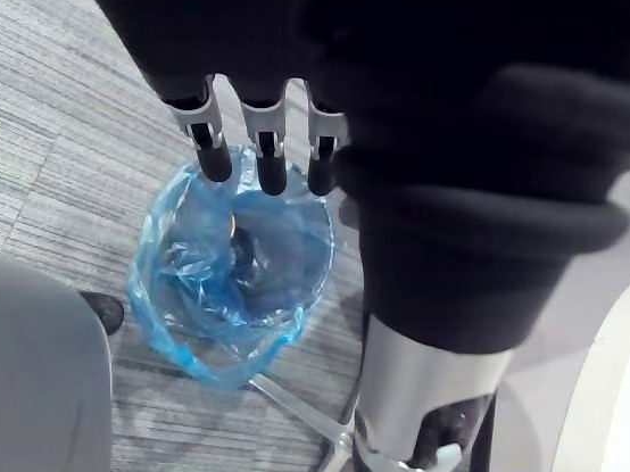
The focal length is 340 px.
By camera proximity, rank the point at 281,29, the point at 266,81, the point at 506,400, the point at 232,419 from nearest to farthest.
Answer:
the point at 281,29
the point at 266,81
the point at 232,419
the point at 506,400

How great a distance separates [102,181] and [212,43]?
55.0 cm

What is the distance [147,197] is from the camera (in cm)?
56.2

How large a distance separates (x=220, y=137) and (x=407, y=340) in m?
0.134

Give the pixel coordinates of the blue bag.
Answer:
[175,333]

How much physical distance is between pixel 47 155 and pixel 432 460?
620 millimetres

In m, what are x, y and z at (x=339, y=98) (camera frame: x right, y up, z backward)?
(0.004, 0.023, -0.057)

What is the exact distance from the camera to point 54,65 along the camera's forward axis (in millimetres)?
528

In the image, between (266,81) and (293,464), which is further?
(293,464)

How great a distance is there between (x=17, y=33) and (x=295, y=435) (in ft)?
2.524

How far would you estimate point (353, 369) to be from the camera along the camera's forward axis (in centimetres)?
70.6

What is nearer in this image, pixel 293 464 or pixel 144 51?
pixel 144 51

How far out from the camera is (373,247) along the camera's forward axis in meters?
0.061

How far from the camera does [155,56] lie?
83 millimetres

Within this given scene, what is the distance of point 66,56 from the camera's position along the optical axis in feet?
1.761

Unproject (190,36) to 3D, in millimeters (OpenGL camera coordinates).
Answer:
(-26, 42, -75)

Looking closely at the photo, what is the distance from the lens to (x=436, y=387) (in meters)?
0.061

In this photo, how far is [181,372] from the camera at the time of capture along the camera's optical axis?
1.857 ft
